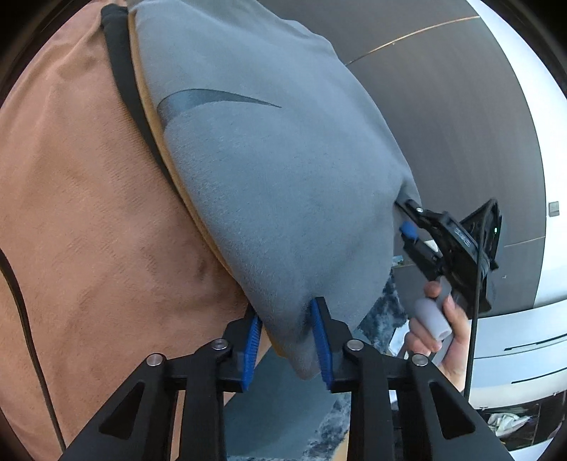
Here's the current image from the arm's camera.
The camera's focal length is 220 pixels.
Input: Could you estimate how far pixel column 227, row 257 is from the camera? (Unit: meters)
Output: 0.095 m
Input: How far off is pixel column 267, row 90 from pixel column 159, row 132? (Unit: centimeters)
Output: 7.0 cm
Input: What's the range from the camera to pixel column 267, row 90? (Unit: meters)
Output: 0.108 m
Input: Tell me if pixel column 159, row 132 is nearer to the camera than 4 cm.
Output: no
